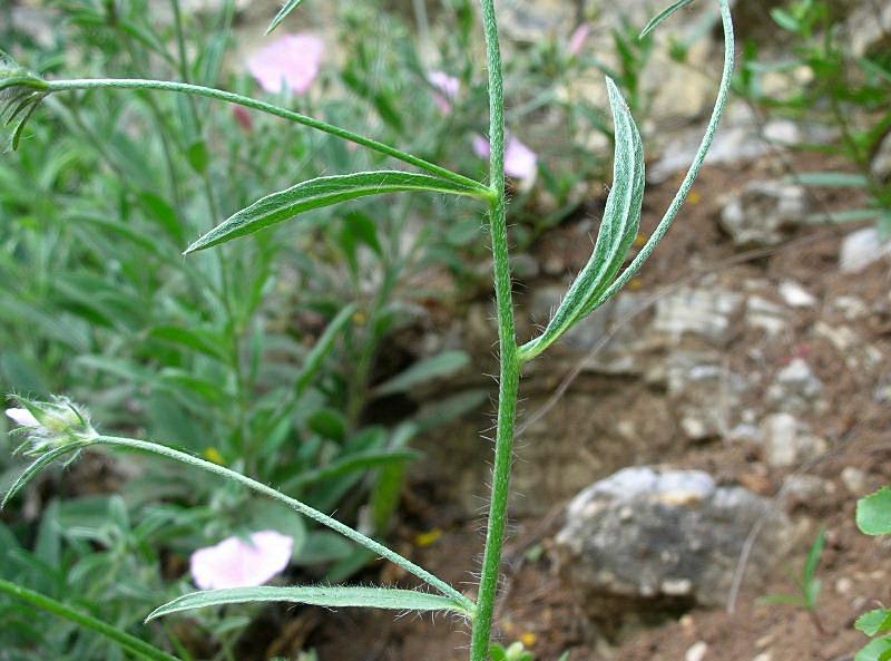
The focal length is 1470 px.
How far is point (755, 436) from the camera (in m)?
0.391
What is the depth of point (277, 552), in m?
0.338
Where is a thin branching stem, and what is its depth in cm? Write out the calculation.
Position in the image: (268, 112)
Opposite edges: (48, 81), (489, 192)
Size in the image = √((489 - 48)² + (192 - 81)²) = 455 px
Physical size ≈ 6.8 cm
Depth = focal length · physical size / size in the image = 1470 · 6.8 / 455 = 22.0 cm
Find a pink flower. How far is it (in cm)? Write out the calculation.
Position in the image: (242, 561)
Opposite edges: (192, 574), (293, 547)
Size in the image = √((293 - 192)² + (574 - 547)²) = 105 px
Physical size ≈ 2.4 cm
Depth = focal length · physical size / size in the image = 1470 · 2.4 / 105 = 33.6 cm
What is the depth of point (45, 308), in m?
0.444
